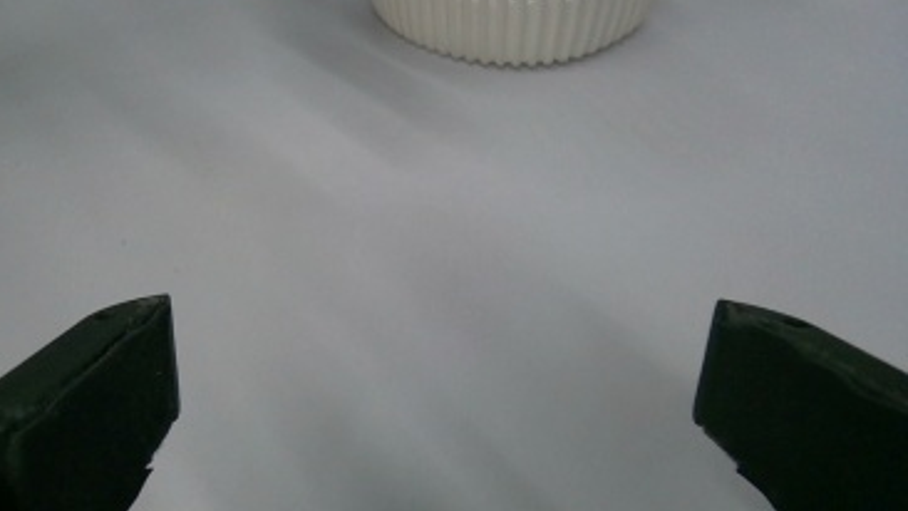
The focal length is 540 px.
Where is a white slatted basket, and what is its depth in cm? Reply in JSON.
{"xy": [492, 18], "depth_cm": 22.9}
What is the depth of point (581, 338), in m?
0.158
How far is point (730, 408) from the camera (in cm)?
8.4
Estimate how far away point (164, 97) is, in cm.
26.9
